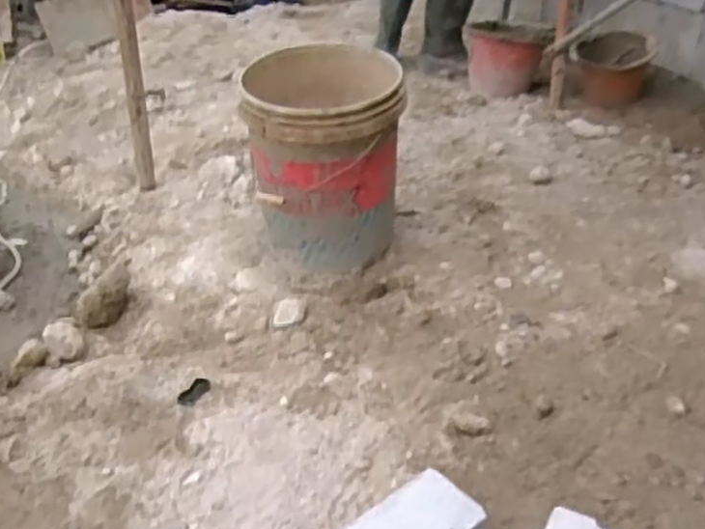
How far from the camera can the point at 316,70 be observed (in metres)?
1.525

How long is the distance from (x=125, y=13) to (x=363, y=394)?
1092 millimetres

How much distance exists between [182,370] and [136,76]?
0.854 m

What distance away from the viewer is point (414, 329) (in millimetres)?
1326

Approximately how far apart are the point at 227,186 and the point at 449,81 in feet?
3.412

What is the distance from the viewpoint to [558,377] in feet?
3.917

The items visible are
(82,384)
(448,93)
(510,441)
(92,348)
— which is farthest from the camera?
(448,93)

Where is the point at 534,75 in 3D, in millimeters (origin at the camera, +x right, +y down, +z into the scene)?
(578, -600, 2398)

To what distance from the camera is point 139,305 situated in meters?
1.470

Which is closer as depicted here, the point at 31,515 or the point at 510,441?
the point at 31,515

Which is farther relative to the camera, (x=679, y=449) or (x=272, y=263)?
(x=272, y=263)

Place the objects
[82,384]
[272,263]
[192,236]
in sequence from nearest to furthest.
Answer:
[82,384] < [272,263] < [192,236]

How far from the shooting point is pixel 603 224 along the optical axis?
162.6 centimetres

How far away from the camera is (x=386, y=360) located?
4.108 ft

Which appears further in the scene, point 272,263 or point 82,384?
point 272,263

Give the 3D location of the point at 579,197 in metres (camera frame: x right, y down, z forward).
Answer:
(0.521, -0.154, 1.737)

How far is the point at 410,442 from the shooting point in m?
1.072

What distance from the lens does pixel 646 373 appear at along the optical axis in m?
1.202

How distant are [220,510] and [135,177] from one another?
124.9 cm

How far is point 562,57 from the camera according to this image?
7.425 ft

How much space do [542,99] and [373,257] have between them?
1077 millimetres

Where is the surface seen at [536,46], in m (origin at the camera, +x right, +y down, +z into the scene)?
(0.559, -0.662, 2.293)

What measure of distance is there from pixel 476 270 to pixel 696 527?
2.113 feet
